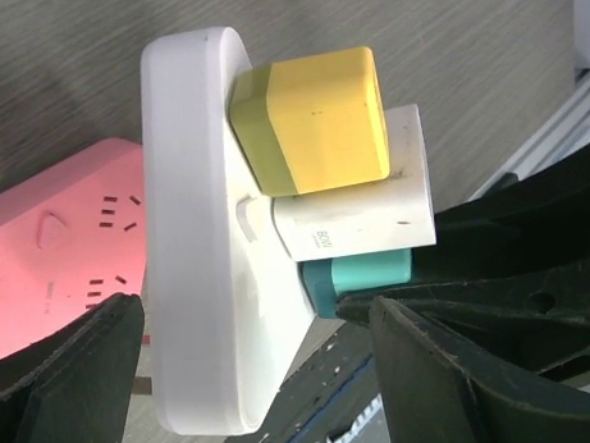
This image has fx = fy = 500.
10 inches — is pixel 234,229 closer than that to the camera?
Yes
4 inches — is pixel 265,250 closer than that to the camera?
No
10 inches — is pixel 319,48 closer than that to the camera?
No
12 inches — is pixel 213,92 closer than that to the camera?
Yes
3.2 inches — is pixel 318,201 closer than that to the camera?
No
